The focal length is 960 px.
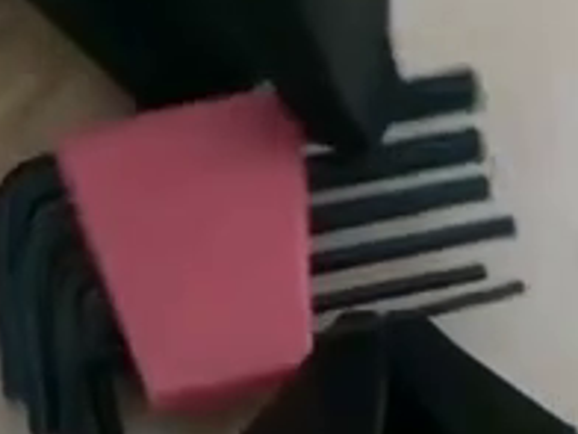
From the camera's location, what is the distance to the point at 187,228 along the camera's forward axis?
0.093m

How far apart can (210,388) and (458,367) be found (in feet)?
0.076

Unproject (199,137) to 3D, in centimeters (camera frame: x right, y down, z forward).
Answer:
(-0.9, -0.8, 9.5)

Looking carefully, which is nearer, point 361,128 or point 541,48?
point 361,128

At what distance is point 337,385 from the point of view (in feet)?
0.276

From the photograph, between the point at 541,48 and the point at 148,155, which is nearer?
the point at 148,155

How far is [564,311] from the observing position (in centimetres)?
10.8

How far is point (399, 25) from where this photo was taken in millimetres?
120

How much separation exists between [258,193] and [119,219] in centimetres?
1.4

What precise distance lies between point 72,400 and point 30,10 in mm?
49

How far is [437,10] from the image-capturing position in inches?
4.79

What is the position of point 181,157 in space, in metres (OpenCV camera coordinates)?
(-0.011, -0.006, 0.094)

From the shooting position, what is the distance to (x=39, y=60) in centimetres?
11.4

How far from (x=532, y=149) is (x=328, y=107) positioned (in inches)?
1.31

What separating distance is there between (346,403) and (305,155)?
0.108 ft

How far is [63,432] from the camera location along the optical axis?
3.75 inches

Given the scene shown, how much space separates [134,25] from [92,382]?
36 millimetres

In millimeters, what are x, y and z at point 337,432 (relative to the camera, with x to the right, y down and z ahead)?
(4, 17, 75)

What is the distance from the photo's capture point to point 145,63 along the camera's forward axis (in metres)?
0.097

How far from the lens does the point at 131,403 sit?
0.100 metres
